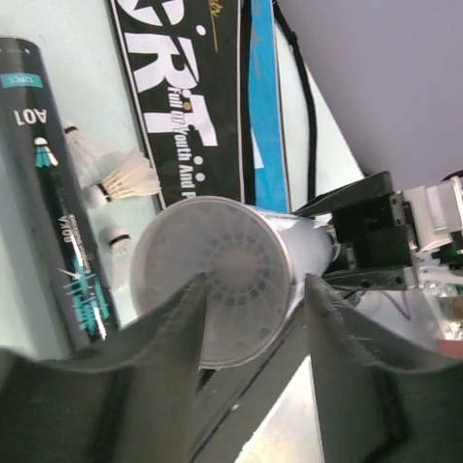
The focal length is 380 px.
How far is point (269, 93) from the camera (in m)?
0.683
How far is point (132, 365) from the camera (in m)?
0.067
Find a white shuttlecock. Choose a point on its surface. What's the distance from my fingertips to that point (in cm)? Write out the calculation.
Where the fingertips would meet: pixel (255, 279), depth ~ 14.9 cm
White shuttlecock: pixel (116, 236), depth ~ 46.2 cm
Forward = object depth - fingertip depth = 46.2 - 14.9 = 31.3 cm
Right of the fingertips ~ -17.5 cm
Down from the fingertips ~ -1.5 cm
Total distance = sqrt(forward**2 + right**2 + down**2) = sqrt(31.3**2 + (-17.5)**2 + (-1.5)**2) = 35.9 cm
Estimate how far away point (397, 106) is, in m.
0.791
